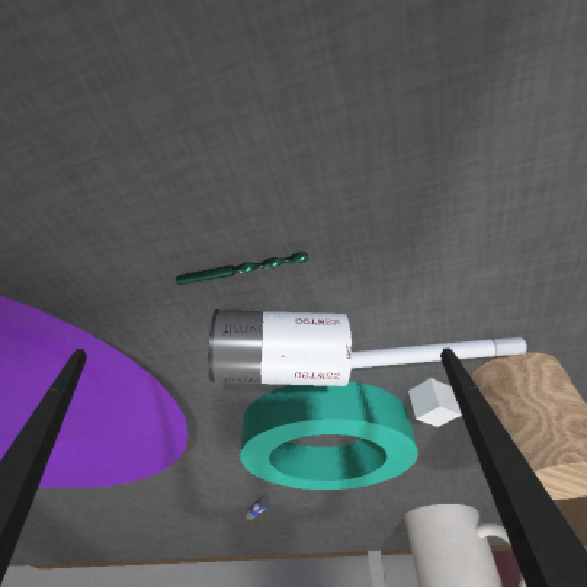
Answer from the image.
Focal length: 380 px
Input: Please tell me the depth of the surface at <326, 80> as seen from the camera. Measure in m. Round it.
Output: About 0.11 m.
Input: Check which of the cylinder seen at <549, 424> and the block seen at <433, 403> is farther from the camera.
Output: The block.
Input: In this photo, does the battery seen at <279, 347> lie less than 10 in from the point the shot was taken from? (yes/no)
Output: Yes.
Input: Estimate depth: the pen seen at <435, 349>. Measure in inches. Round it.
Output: About 8 in.
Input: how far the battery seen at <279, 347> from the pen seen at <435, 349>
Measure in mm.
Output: About 87 mm.
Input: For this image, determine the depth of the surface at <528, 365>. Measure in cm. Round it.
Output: About 21 cm.
